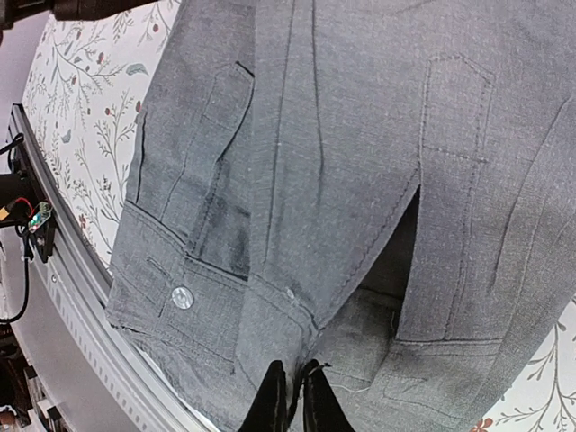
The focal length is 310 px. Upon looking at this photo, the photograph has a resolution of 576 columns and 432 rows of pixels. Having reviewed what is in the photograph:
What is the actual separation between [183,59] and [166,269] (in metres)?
0.123

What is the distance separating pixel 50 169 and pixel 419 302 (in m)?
0.371

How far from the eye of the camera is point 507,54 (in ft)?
0.277

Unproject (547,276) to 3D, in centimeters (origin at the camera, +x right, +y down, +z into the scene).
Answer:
(9.8, 2.4, 8.6)

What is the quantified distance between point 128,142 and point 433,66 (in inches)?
7.76

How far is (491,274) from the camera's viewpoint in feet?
0.317

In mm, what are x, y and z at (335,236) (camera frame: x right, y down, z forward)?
(18, 9, 121)

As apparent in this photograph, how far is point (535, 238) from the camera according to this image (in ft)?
0.288

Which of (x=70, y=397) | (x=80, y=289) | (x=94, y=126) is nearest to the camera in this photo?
(x=94, y=126)

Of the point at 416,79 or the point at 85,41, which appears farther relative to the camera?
the point at 85,41

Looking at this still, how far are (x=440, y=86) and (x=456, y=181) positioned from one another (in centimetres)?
3.5

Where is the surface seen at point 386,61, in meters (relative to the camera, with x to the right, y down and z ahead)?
(0.037, -0.059, 0.105)

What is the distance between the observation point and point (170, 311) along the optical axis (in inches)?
5.81

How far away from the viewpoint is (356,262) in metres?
0.118

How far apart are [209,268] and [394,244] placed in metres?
0.085

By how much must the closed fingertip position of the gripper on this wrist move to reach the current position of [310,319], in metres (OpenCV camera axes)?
(0.007, -0.008, 0.032)

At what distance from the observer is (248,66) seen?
13.8cm

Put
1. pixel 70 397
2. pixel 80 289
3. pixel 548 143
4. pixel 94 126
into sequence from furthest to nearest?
pixel 70 397 > pixel 80 289 > pixel 94 126 > pixel 548 143

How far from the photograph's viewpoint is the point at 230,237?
0.144 meters

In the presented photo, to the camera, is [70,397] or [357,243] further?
[70,397]

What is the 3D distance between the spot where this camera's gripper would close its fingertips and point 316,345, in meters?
0.035

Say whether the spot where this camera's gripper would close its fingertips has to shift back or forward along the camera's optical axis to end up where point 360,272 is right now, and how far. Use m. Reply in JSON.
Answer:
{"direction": "forward", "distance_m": 0.024}

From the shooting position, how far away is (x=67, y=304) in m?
0.278

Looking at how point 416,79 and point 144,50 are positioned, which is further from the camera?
point 144,50

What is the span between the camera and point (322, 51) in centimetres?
11.5

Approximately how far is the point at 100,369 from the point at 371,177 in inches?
13.14

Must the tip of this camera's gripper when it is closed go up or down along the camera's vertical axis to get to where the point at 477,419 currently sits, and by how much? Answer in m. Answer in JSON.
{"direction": "down", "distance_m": 0.043}
